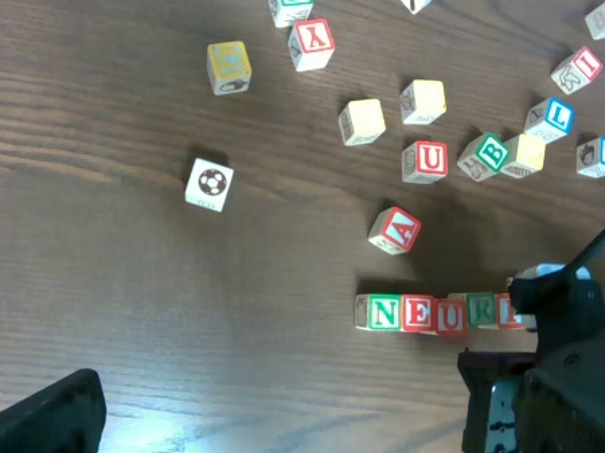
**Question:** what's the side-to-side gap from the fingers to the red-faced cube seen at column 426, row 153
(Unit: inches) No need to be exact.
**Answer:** right: 4 in

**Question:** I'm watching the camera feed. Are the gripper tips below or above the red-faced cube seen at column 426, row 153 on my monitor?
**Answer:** below

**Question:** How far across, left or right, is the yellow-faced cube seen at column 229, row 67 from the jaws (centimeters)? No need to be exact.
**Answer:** left: 6 cm

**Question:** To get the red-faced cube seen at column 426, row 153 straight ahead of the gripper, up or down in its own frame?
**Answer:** down

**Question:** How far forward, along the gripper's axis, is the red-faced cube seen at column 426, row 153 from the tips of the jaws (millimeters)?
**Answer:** 314 mm

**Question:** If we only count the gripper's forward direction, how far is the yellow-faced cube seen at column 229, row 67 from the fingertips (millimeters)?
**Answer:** 311 mm

